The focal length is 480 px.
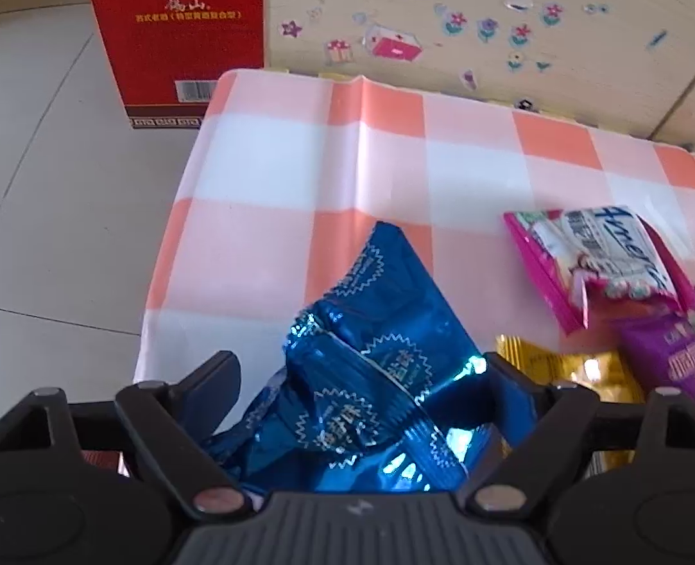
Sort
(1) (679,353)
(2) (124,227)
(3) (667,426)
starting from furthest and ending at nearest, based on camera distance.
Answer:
(2) (124,227), (1) (679,353), (3) (667,426)

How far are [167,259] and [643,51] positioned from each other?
10.75 inches

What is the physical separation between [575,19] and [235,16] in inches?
12.90

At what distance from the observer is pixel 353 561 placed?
0.052m

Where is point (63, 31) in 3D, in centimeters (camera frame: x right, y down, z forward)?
(-48.6, -41.1, 62.0)

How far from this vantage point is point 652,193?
0.789ft

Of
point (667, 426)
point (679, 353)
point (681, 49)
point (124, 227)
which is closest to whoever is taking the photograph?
point (667, 426)

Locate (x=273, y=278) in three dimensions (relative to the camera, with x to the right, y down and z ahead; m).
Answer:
(-0.029, -0.001, 0.186)

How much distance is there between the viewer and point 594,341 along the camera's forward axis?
7.01 inches

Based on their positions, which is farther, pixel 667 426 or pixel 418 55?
pixel 418 55

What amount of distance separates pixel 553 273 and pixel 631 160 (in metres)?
0.137

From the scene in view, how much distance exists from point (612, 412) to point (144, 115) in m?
0.583

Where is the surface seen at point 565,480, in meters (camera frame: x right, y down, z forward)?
(0.035, 0.033, 0.068)

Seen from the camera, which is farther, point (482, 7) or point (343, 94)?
point (343, 94)

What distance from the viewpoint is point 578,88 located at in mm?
246

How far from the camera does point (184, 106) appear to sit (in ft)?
1.687

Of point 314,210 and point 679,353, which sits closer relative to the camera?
point 679,353

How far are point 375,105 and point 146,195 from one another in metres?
0.364

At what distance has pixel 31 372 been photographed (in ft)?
1.356

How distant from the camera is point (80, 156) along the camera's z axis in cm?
52.3

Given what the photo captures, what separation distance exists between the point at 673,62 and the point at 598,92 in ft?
0.178

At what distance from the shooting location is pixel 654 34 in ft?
0.654

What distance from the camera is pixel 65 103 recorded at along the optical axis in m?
0.556
